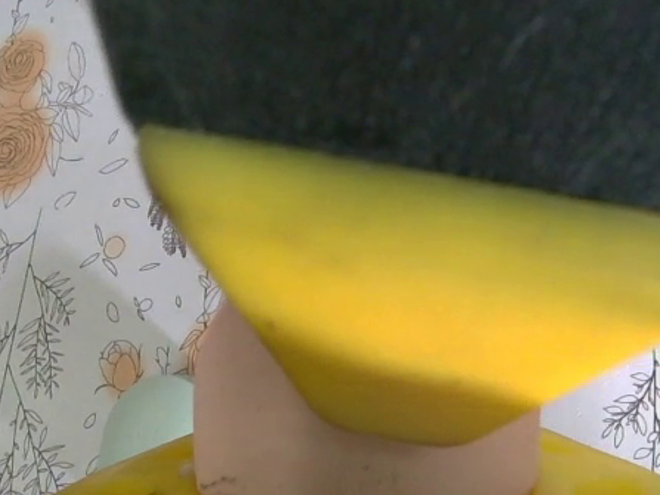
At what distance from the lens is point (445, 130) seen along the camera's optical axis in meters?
0.030

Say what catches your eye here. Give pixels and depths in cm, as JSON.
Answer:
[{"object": "case", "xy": [325, 441], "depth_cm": 5.9}]

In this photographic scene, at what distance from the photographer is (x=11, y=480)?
0.705ft

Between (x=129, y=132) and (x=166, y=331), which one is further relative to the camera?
(x=129, y=132)

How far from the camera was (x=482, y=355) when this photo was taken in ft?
0.128

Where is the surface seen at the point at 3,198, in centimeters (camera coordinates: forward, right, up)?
(25.1, -13.9, 2.1)

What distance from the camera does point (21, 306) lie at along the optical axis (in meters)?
0.234

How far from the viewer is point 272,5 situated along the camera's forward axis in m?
0.030

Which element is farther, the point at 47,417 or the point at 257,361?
the point at 47,417

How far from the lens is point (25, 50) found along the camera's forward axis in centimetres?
27.1

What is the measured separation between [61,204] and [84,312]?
1.92 inches

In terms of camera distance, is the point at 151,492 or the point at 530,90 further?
the point at 151,492

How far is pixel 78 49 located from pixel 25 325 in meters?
0.124

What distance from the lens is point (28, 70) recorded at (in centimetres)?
26.7

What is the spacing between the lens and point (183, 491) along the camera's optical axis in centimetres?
7.0

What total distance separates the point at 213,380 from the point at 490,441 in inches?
1.22

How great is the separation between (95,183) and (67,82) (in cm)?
5.4

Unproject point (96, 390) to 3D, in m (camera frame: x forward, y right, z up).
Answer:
(0.215, -0.085, -0.053)
